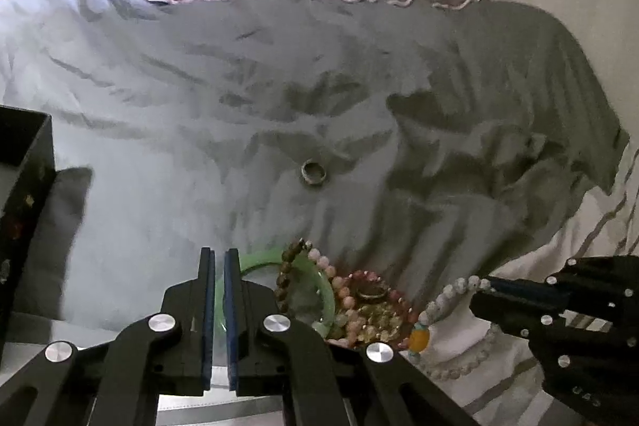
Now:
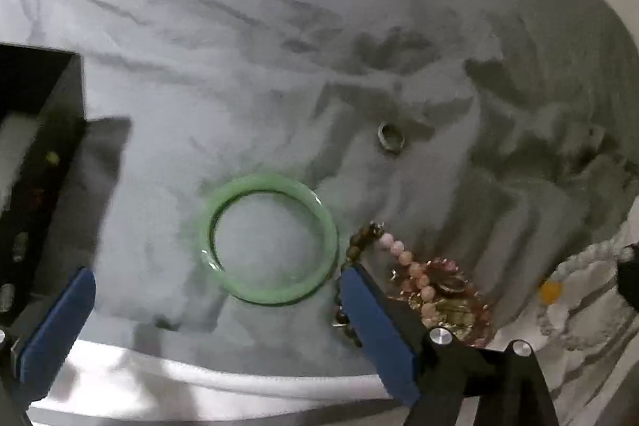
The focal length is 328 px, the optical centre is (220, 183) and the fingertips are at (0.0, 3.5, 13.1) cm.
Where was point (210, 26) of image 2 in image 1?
[159, 85]
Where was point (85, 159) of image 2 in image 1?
[55, 202]
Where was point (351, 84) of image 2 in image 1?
[277, 131]
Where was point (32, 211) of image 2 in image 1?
[14, 243]
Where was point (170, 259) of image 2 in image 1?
[124, 278]
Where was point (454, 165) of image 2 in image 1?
[373, 191]
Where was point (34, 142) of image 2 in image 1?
[14, 186]
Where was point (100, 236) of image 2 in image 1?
[68, 263]
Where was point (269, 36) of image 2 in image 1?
[209, 92]
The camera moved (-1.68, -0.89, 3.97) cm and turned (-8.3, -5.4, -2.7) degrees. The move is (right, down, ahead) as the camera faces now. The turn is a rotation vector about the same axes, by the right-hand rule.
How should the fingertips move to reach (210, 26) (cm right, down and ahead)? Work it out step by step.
Match in image 1: (159, 85)
Lens distortion: too large to triangulate
Depth ~ 25.2 cm
Right of the camera ~ -0.8 cm
Down from the camera ~ -13.2 cm
From the fingertips = (right, down, depth) - fingertips = (-0.8, -13.2, 25.2) - (0.0, 3.5, 13.1) = (-0.8, -16.7, 12.1) cm
Between the fingers? no
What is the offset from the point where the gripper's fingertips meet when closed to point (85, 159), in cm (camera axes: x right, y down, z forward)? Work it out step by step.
Match in image 1: (55, 202)
Lens distortion: too large to triangulate
Depth ~ 19.8 cm
Right of the camera ~ -8.7 cm
Down from the camera ~ -1.6 cm
From the fingertips = (right, down, depth) - fingertips = (-8.7, -1.6, 19.8) - (0.0, 3.5, 13.1) = (-8.7, -5.1, 6.7) cm
Between the fingers? no
